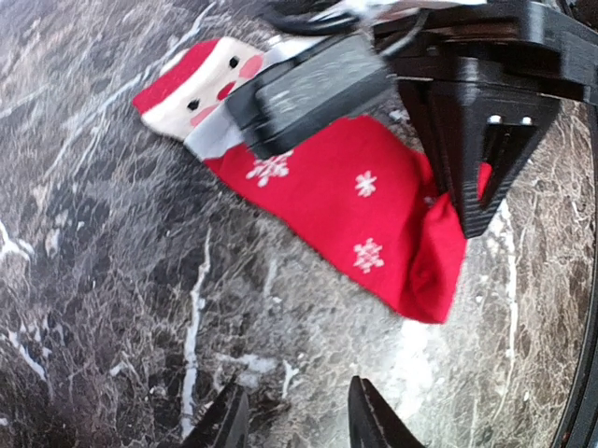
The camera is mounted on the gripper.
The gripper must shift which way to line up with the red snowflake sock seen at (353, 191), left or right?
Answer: right
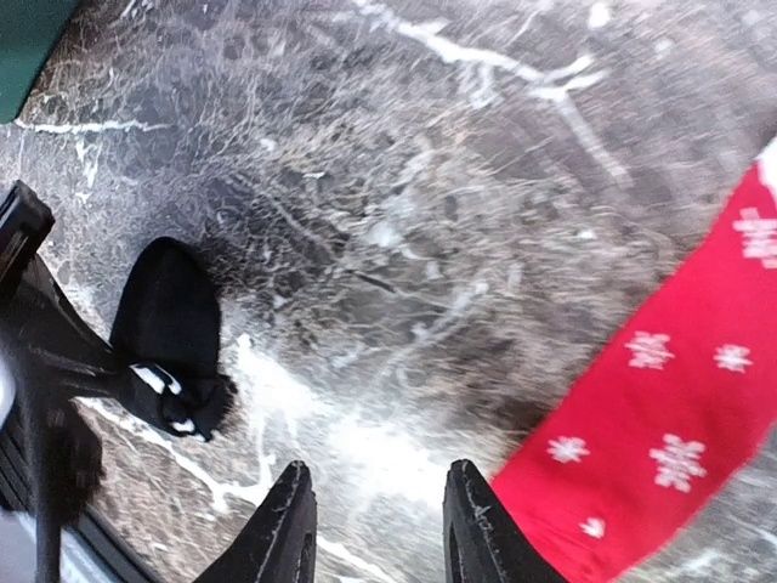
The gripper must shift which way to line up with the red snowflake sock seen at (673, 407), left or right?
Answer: right
